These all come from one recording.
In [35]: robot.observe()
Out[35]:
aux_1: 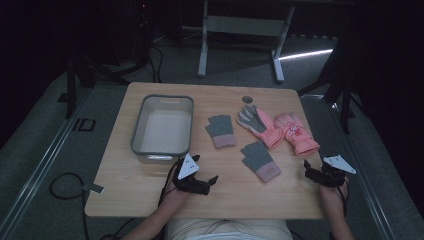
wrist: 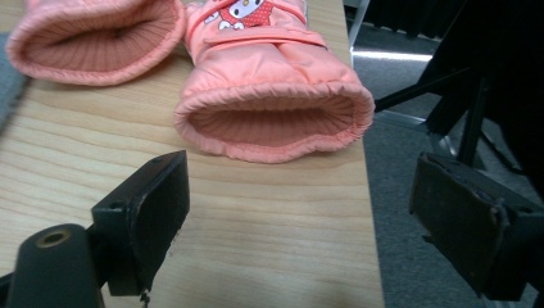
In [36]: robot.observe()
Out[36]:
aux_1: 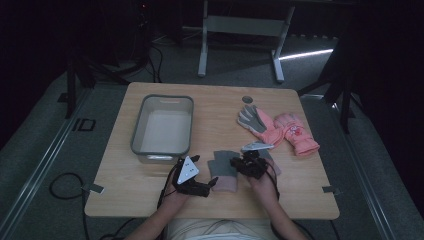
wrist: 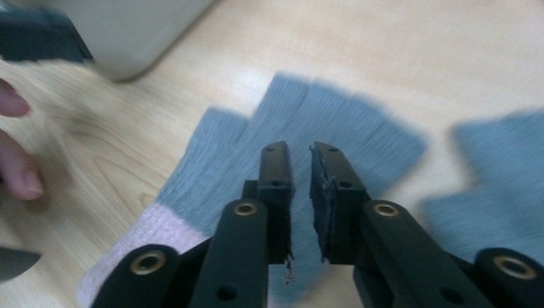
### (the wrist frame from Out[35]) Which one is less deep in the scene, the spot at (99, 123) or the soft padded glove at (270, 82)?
soft padded glove at (270, 82)

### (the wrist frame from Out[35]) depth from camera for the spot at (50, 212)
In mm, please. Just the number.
119

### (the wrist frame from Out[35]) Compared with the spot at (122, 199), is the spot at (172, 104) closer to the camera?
No

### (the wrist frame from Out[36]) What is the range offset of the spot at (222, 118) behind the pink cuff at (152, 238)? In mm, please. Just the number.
25

